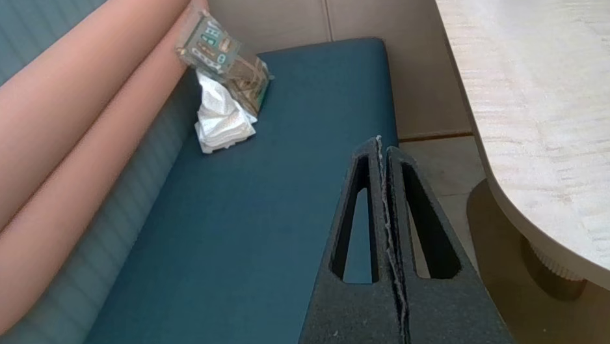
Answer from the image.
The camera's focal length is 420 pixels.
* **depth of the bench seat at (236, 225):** 86.7cm
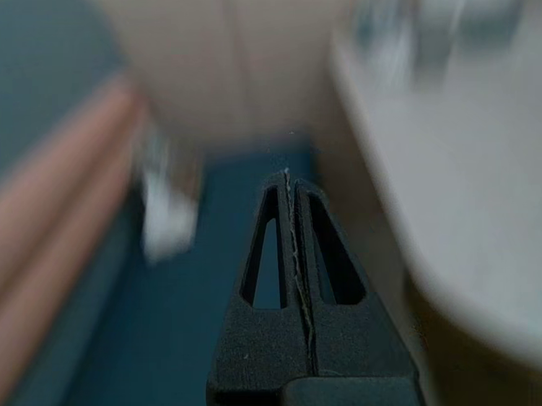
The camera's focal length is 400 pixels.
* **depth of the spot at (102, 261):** 99.9cm
